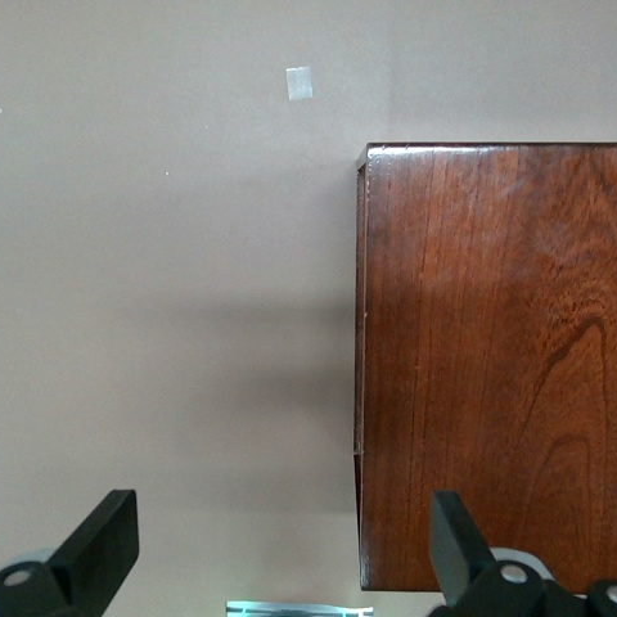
measured fingertip distance to the box located at (537,360): 248 millimeters.
